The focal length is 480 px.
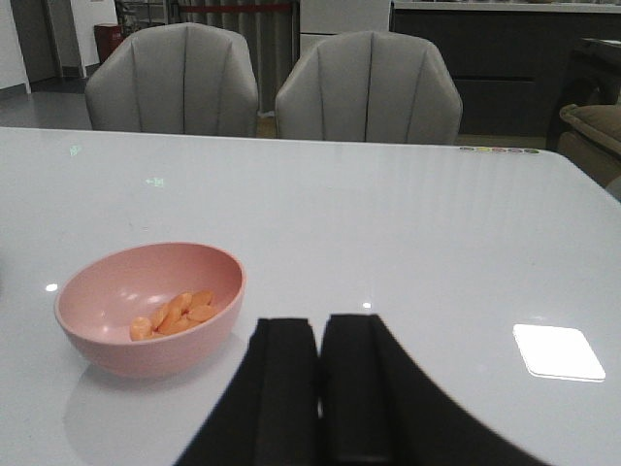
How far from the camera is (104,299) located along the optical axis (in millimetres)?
378

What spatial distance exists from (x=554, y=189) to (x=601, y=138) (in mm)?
853

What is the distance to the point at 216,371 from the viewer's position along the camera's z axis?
1.171ft

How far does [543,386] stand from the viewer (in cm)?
35.0

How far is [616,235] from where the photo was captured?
22.53 inches

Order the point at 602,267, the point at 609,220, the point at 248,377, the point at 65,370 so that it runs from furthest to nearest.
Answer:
the point at 609,220 → the point at 602,267 → the point at 65,370 → the point at 248,377

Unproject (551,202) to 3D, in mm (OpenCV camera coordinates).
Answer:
(333, -26, 658)

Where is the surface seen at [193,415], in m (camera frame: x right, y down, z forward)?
(-0.076, 0.129, 0.321)

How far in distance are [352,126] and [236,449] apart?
1.294m

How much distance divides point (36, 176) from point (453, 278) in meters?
0.615

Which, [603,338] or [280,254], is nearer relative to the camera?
[603,338]

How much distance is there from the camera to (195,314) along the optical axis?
1.277 feet

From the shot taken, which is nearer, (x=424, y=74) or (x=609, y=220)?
(x=609, y=220)

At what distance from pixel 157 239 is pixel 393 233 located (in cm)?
27.4

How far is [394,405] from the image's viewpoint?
83mm

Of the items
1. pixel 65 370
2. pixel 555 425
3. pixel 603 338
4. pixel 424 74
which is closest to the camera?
pixel 555 425

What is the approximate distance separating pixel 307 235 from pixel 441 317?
194mm

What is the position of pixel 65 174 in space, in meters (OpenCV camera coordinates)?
(-0.368, -0.072, 0.731)

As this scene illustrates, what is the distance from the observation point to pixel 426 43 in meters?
1.266

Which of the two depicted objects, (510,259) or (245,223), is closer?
(510,259)

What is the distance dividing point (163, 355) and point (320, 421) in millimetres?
243

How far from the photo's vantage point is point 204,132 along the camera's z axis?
140.1cm

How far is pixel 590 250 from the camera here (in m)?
0.536
